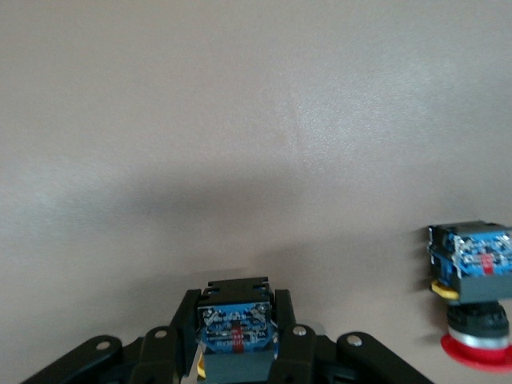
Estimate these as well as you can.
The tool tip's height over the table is 3.6 centimeters.
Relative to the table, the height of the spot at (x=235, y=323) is 6.2 centimeters.
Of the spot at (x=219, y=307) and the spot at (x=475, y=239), the spot at (x=219, y=307) is higher.
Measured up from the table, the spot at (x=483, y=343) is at 3.0 centimeters.
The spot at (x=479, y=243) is 2.7 centimeters above the table.
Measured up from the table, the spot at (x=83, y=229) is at 0.0 centimeters.
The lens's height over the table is 19.2 centimeters.
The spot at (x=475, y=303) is 2.4 centimeters above the table.
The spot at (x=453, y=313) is 1.9 centimeters above the table.
